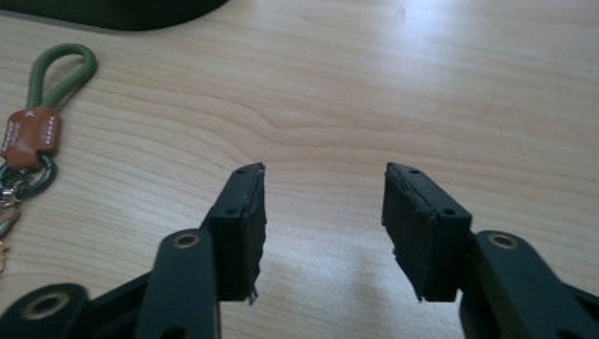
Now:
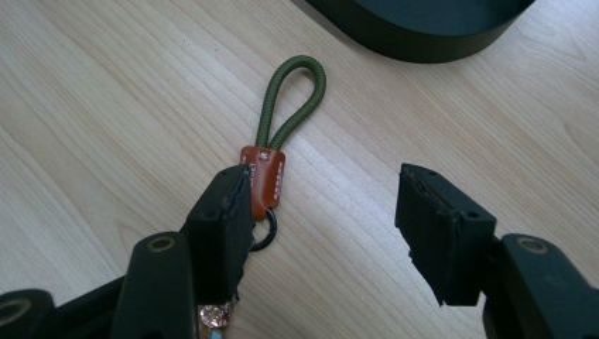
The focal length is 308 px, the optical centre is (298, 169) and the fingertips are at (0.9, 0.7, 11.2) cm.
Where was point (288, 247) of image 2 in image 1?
[73, 181]
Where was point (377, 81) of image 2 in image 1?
[144, 45]
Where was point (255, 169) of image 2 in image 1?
[20, 125]
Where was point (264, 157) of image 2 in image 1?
[31, 114]
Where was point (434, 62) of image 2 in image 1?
[191, 19]
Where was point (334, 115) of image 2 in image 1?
[108, 77]
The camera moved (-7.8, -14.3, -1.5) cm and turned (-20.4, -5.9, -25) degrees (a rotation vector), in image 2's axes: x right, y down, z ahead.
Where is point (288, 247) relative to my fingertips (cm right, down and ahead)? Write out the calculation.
In image 1: (73, 181)
Lens distortion: small
Corrected for the turn = (73, 181) rotated by (20.4, 5.9, 25) degrees = (138, -22)
Shift in y = -22 - 247 = -269 px
Pixels from centre = -22 - 169 = -191 px
Depth = (focal length * move down - pixels from centre * move ahead) / shift = (308 * (-14.3) - (-191) * (-1.5)) / (-269) = (-4404.4 - 286.5) / (-269) = -4690.9 / (-269) = 17.4 cm
Right of the camera = (x - centre x) * depth / focal length = (288 - 298) * 17.4 / 308 = -0.6 cm
Down from the camera = (y - centre y) * depth / focal length = (247 - 169) * 17.4 / 308 = 4.4 cm
From the fingertips = (right, down, depth) - fingertips = (-0.6, 4.4, 17.4) - (0.9, 0.7, 11.2) = (-1.5, 3.7, 6.2) cm
Between the fingers? no
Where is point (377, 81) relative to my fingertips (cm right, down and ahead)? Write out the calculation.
In image 1: (144, 45)
Lens distortion: small
Corrected for the turn = (144, 45) rotated by (20.4, 5.9, 25) degrees = (252, -166)
Shift in y = -166 - 81 = -247 px
Pixels from centre = -166 - 169 = -335 px
Depth = (focal length * move down - pixels from centre * move ahead) / shift = (308 * (-14.3) - (-335) * (-1.5)) / (-247) = (-4404.4 - 502.5) / (-247) = -4906.9 / (-247) = 19.9 cm
Right of the camera = (x - centre x) * depth / focal length = (377 - 298) * 19.9 / 308 = 5.1 cm
Down from the camera = (y - centre y) * depth / focal length = (81 - 169) * 19.9 / 308 = -5.7 cm
From the fingertips = (right, down, depth) - fingertips = (5.1, -5.7, 19.9) - (0.9, 0.7, 11.2) = (4.2, -6.4, 8.7) cm
Between the fingers? no
